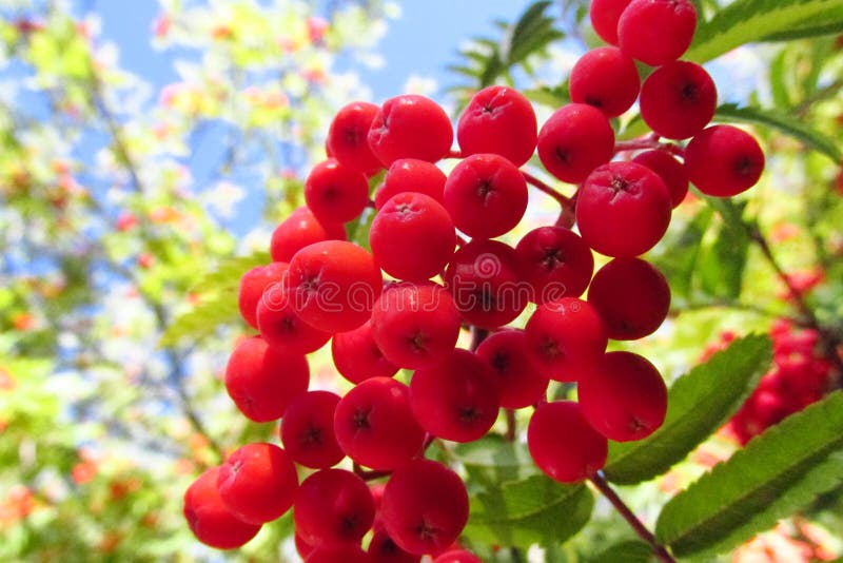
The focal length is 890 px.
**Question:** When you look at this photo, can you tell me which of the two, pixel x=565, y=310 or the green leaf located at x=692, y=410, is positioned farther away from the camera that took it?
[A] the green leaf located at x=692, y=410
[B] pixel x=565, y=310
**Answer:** [A] the green leaf located at x=692, y=410

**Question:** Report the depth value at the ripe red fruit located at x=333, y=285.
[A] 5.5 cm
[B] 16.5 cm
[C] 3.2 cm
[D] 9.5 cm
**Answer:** [D] 9.5 cm

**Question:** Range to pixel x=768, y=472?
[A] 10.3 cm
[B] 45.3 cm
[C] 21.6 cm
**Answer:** [A] 10.3 cm

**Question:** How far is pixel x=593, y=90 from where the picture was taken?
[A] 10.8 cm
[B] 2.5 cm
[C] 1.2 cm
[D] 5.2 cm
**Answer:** [A] 10.8 cm

